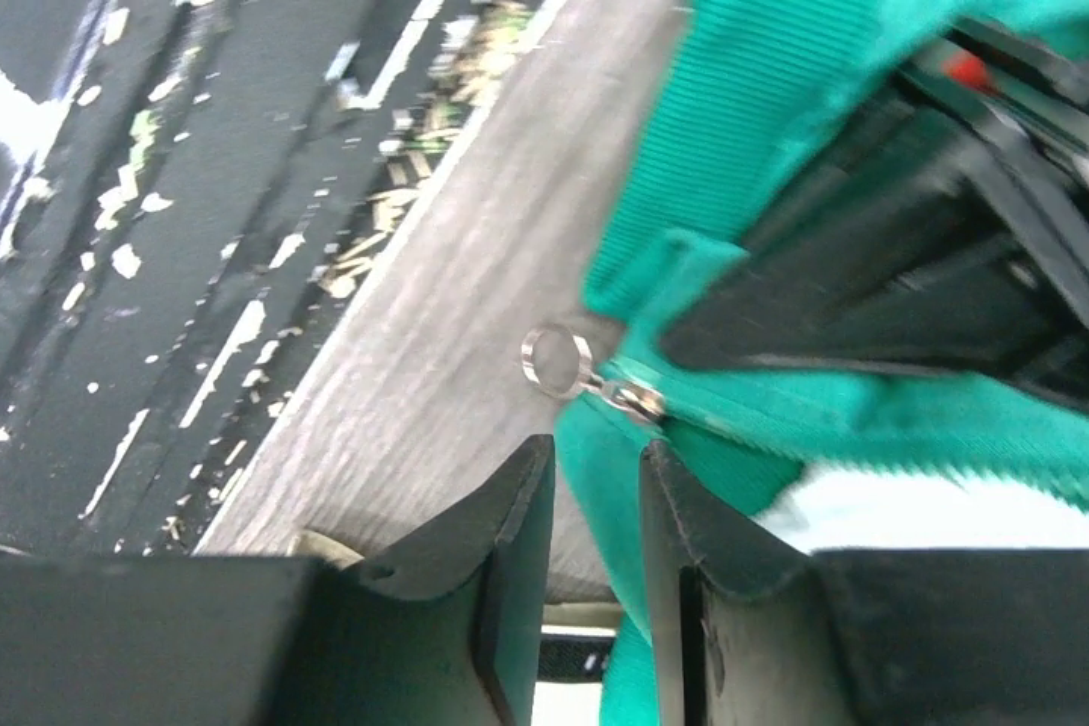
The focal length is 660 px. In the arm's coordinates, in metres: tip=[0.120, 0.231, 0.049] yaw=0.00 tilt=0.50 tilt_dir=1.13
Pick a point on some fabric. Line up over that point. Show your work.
Fabric: at (781, 61)
Spot straight below the gripper: (569, 391)
Error right in the picture ~ 0.048 m
Error up in the picture ~ 0.081 m
Picture right, in the arm's axes = (cos(yaw), sin(yaw)) = (cos(0.00), sin(0.00)) = (1.000, 0.000)
Picture up, in the arm's axes = (-sin(yaw), cos(yaw)) = (0.000, 1.000)
Move = error right * picture right + error up * picture up = 0.048 * (1.000, 0.000) + 0.081 * (0.000, 1.000) = (0.048, 0.081) m
Goal = tip + move = (0.120, 0.231) + (0.048, 0.081) = (0.168, 0.312) m
Distance to move = sqrt(0.048**2 + 0.081**2) = 0.094 m
Lined up to begin with (within 0.02 m)? 0.094 >= 0.02, so no
